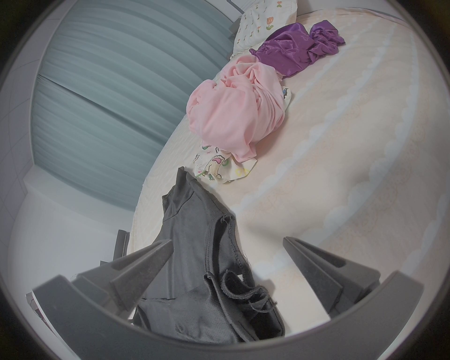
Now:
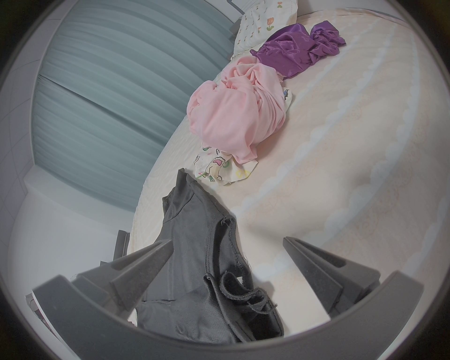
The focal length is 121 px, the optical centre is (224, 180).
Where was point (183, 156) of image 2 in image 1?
[183, 155]
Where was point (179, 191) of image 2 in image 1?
[179, 189]
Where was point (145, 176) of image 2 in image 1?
[145, 175]
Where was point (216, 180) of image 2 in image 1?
[216, 178]
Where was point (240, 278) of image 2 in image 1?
[240, 276]
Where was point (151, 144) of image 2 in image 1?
[150, 144]
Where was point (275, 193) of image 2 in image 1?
[274, 190]
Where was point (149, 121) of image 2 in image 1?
[148, 121]
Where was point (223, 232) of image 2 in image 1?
[223, 230]
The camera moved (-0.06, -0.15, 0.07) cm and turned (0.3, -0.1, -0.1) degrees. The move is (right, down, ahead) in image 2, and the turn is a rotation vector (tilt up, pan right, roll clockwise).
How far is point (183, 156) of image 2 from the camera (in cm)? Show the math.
In image 1: (183, 155)
Lens distortion: small
With the camera's turn undone = (183, 155) rotated by (-0.3, 0.1, 0.1) degrees = (183, 156)
Disparity in x = 183 - 183 = 0 px, too small to triangulate
Estimated depth ≈ 44.5 cm
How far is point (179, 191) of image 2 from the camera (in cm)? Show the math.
In image 1: (179, 189)
Lens distortion: small
With the camera's turn undone = (179, 189) rotated by (-0.3, 0.1, 0.1) degrees = (179, 190)
Disparity in y = 190 - 191 = -1 px, too small to triangulate
Estimated depth ≈ 28.9 cm
